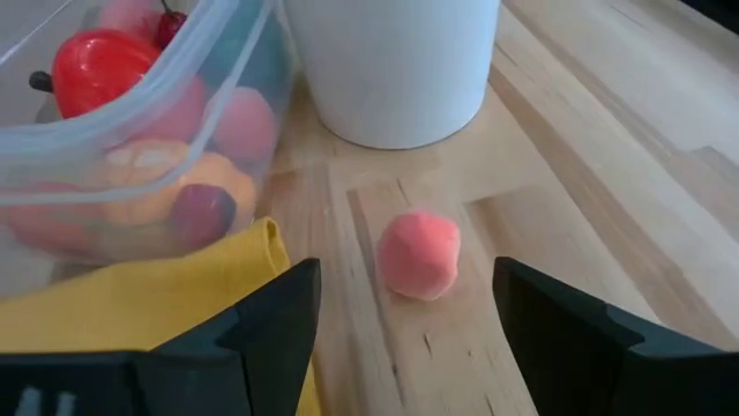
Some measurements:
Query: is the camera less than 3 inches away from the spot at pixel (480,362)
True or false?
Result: False.
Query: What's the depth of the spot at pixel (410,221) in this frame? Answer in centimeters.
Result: 13.1 centimeters.
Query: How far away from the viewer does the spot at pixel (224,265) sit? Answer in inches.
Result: 5.1 inches.
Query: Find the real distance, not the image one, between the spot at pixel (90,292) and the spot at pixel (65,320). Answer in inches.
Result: 0.5 inches.
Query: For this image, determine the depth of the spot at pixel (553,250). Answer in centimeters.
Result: 14.3 centimeters.
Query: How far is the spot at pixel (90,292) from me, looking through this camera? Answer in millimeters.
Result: 134 millimeters.
